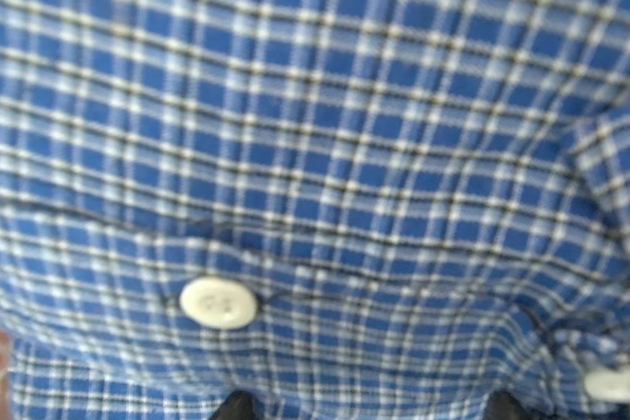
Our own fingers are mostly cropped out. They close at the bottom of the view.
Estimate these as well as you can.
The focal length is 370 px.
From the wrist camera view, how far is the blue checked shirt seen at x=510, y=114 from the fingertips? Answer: approx. 7.5 centimetres
